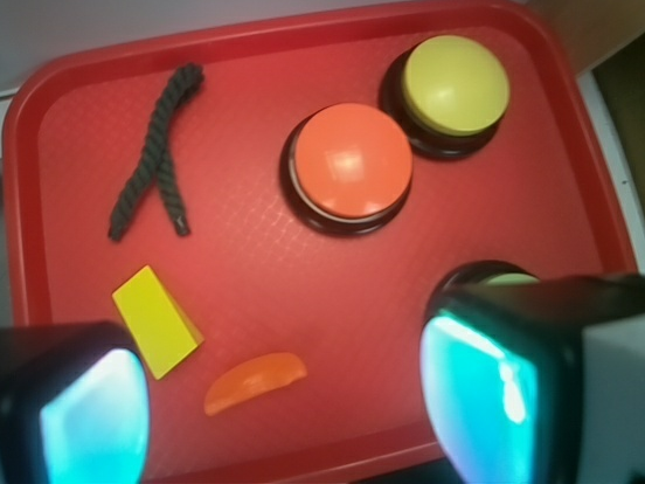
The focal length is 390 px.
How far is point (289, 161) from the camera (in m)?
0.238
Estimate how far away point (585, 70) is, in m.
0.268
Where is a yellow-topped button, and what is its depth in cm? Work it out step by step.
Location: (455, 81)
Opposite edges: (406, 61), (505, 110)
Size in pixels = √((505 - 406)² + (110 - 61)²) = 110 px
Real size ≈ 7.0 cm
Depth = focal length × real size / size in pixels = 390 × 7.0 / 110 = 24.8 cm
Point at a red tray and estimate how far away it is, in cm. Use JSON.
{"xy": [265, 284], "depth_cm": 24.6}
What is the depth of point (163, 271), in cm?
24.4
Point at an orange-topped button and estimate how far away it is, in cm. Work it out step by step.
Location: (351, 159)
Opposite edges: (292, 161), (411, 161)
Size in pixels = 411 - 292 = 119 px
Real size ≈ 7.1 cm
Depth = focal length × real size / size in pixels = 390 × 7.1 / 119 = 23.3 cm
